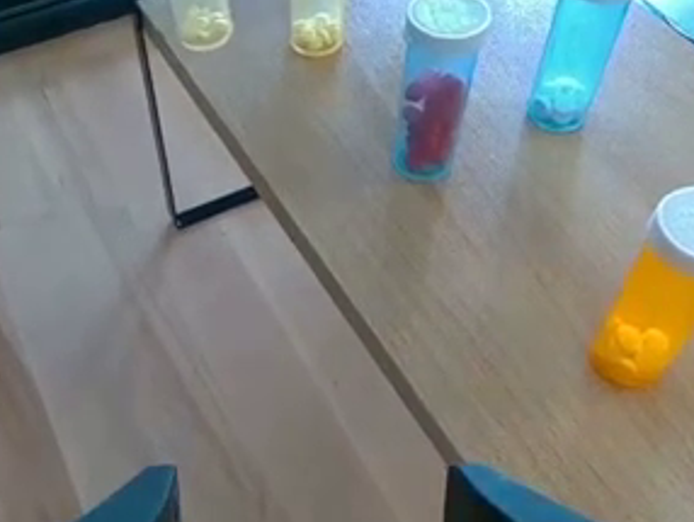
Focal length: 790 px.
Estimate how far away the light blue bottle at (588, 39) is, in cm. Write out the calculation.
True size: about 2.1 cm
Opposite edges: (551, 27), (611, 47)
Size in the image = sqrt((611 - 551)^2 + (47 - 27)^2) = 63 px
Depth = focal length * true size / size in the image = 790 * 2.1 / 63 = 26.3 cm
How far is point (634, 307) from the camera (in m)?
0.22
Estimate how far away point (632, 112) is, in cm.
30.2
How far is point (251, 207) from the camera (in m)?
0.48
